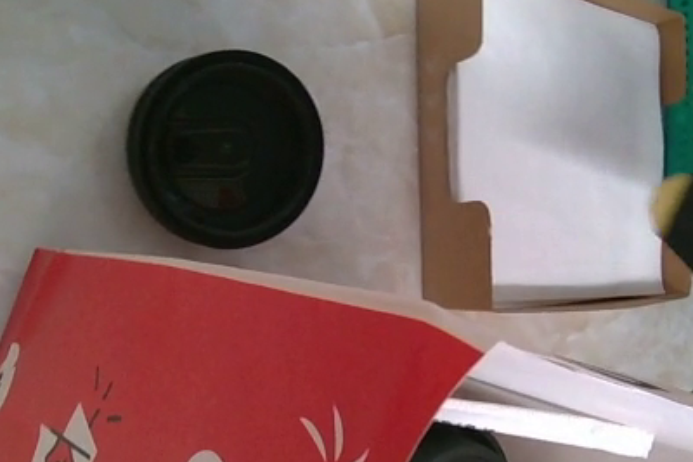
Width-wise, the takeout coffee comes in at 3.6 inches.
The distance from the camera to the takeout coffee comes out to 12.7 inches.
